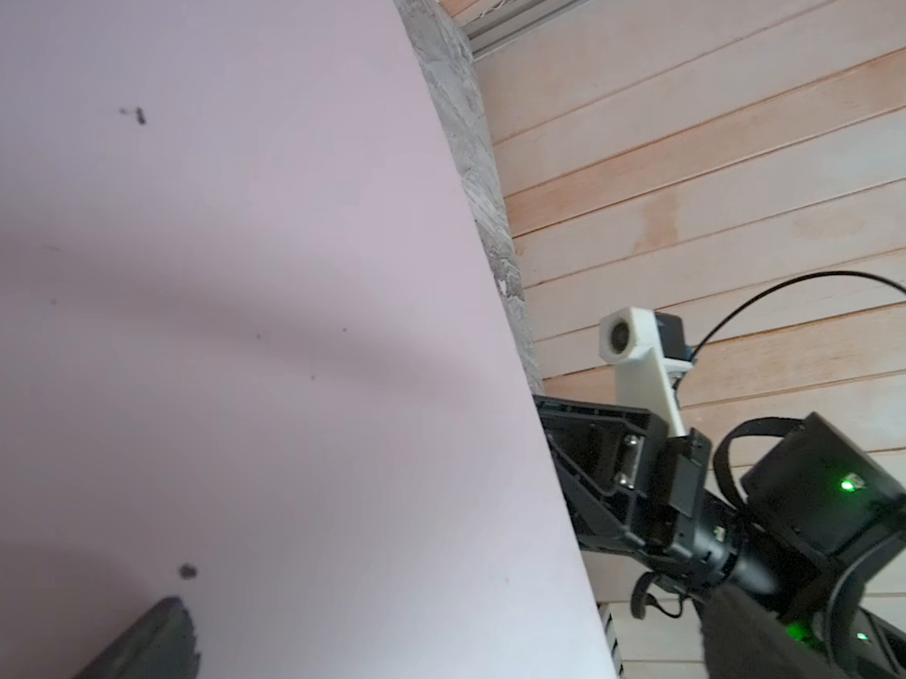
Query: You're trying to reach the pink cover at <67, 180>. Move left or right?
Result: left
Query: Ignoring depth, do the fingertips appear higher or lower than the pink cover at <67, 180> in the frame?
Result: Lower.
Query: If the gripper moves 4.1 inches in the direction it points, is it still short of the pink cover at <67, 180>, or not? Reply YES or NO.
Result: NO.
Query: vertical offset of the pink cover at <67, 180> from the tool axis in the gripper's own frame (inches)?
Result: up 2.4
